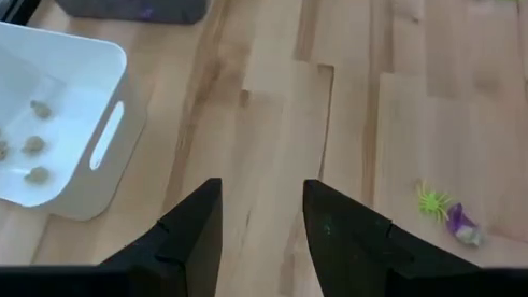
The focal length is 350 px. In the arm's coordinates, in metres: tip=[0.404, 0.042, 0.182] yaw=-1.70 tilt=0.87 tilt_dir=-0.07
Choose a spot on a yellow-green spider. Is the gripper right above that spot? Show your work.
Yellow-green spider: at (436, 200)
Going straight down, the gripper lands at: (263, 274)
Gap right in the picture ≈ 0.143 m
Gap up in the picture ≈ 0.054 m
Picture right, in the arm's axes = (cos(yaw), sin(yaw)) = (cos(-1.70), sin(-1.70)) = (-0.129, -0.992)
Picture up, in the arm's axes = (-sin(yaw), cos(yaw)) = (0.992, -0.129)
Move = gap right × picture right + gap up × picture up = 0.143 × (-0.129, -0.992) + 0.054 × (0.992, -0.129) = (0.035, -0.149) m
New position = tip + move = (0.404, 0.042) + (0.035, -0.149) = (0.439, -0.107) m
Distance to move = √(0.035² + (-0.149)²) = 0.153 m
Lined up (within 0.02 m)? 0.153 ≥ 0.02, so no
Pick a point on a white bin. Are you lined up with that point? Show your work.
White bin: at (3, 65)
Going straight down, the gripper lands at: (263, 274)
Gap right in the picture ≈ -0.250 m
Gap up in the picture ≈ 0.193 m
Picture right, in the arm's axes = (cos(yaw), sin(yaw)) = (cos(-1.70), sin(-1.70)) = (-0.129, -0.992)
Picture up, in the arm's axes = (-sin(yaw), cos(yaw)) = (0.992, -0.129)
Move = gap right × picture right + gap up × picture up = -0.250 × (-0.129, -0.992) + 0.193 × (0.992, -0.129) = (0.224, 0.223) m
New position = tip + move = (0.404, 0.042) + (0.224, 0.223) = (0.628, 0.265) m
Distance to move = √(0.224² + 0.223²) = 0.316 m
Lined up (within 0.02 m)? 0.316 ≥ 0.02, so no
